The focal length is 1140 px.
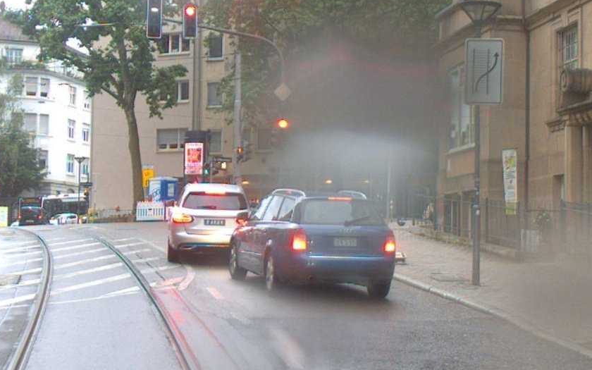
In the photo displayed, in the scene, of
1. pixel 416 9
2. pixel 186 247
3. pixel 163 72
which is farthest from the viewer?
pixel 163 72

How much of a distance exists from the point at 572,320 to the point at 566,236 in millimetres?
10510

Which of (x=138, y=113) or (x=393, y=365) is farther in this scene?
(x=138, y=113)

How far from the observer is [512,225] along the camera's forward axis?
90.7 ft

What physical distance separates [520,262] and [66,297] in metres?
11.2

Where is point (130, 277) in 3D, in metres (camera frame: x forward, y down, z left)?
(17.91, 1.39, 2.61)

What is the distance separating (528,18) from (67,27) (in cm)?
3555

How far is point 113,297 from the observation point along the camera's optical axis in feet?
49.4

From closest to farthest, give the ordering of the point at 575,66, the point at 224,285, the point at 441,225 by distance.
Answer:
the point at 224,285, the point at 575,66, the point at 441,225

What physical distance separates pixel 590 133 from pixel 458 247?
413 centimetres

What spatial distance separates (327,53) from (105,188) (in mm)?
24186

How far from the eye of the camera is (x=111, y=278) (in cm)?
1777

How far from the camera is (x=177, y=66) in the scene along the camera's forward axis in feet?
214

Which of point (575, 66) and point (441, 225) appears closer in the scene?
point (575, 66)

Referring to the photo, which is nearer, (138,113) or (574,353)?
(574,353)

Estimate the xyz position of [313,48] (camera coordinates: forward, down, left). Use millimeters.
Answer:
(55723, -6362, -829)

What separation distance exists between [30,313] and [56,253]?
423 inches

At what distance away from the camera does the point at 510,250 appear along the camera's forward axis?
79.5 feet

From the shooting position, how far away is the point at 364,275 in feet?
50.4

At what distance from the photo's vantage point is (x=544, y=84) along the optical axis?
89.2 feet

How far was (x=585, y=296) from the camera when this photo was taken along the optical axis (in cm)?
1652

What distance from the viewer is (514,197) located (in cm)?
2691

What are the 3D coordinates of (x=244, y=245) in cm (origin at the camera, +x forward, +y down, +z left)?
(1789, 91, 81)
